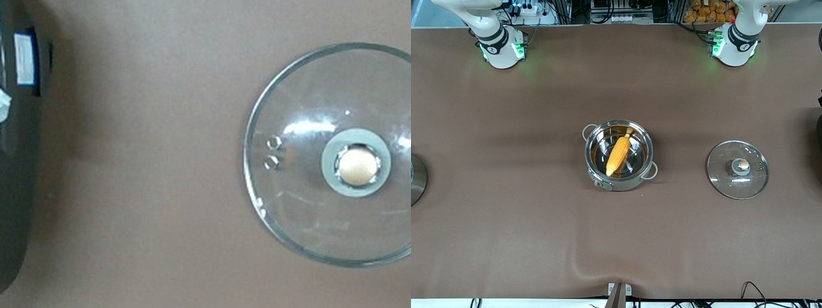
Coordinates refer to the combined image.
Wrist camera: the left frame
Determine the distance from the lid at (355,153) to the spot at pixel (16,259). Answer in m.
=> 0.358 meters.
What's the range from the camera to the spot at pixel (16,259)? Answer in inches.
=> 23.6 inches.
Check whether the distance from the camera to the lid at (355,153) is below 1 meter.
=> Yes.
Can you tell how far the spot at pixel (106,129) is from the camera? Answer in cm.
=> 64.2 centimeters.
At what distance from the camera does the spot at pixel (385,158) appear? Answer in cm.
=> 55.2 centimeters.
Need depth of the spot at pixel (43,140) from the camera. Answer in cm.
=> 65.6 centimeters.
